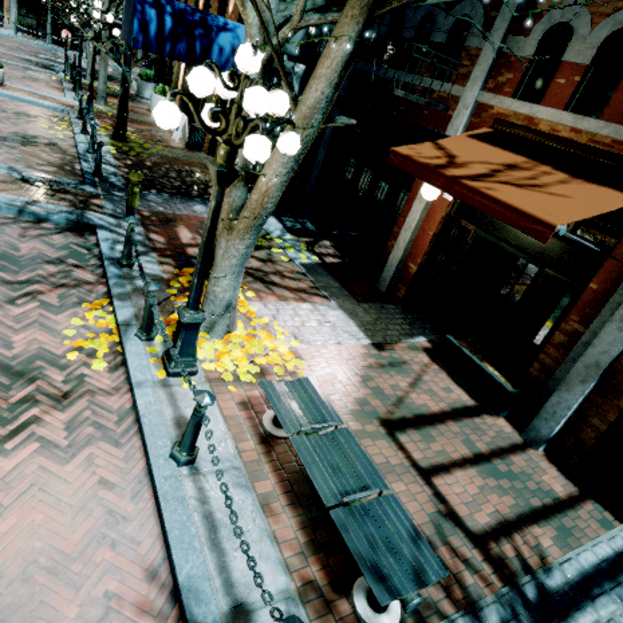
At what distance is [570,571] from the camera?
4811 millimetres

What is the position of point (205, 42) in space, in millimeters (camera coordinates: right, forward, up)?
(-2666, 10306, 6753)

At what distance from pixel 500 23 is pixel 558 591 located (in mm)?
8184

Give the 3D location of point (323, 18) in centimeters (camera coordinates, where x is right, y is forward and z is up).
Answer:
(11, 419, 294)

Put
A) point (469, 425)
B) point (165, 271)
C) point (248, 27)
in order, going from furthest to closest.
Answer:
point (165, 271) > point (469, 425) > point (248, 27)

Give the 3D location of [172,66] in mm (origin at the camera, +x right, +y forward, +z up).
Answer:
(-6936, 20335, 12171)

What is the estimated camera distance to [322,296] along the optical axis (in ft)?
27.9

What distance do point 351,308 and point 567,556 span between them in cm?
482

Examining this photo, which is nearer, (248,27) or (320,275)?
(248,27)

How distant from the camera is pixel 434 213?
870cm

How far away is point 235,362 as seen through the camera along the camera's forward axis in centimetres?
582

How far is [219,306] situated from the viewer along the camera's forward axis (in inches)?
234

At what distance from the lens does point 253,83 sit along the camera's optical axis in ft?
11.9

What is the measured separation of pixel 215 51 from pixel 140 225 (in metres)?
5.36

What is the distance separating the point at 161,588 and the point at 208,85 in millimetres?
4168

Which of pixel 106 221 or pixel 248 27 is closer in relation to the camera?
pixel 248 27

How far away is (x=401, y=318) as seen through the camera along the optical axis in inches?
346

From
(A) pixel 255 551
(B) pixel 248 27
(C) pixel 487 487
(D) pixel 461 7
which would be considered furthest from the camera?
(D) pixel 461 7

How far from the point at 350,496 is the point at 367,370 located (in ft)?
10.2

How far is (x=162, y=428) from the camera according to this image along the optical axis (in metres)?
4.51

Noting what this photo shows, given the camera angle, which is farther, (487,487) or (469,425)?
(469,425)

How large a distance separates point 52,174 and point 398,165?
8.11 m

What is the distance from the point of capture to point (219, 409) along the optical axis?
5.03 m
